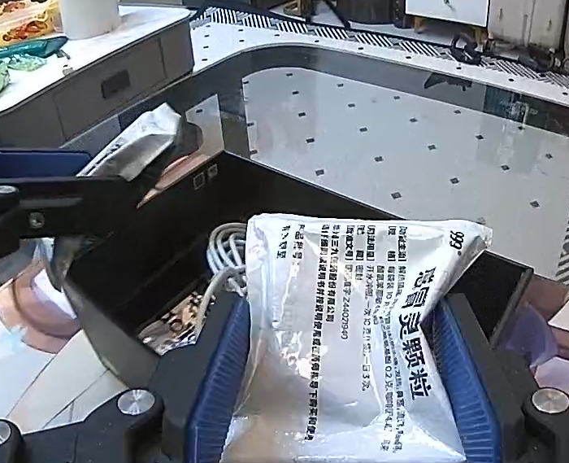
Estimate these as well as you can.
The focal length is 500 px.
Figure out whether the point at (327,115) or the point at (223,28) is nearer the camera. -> The point at (327,115)
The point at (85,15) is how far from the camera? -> 100.6 centimeters
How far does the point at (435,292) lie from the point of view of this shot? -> 11.8 centimeters
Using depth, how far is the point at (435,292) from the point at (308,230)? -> 3.9 centimeters
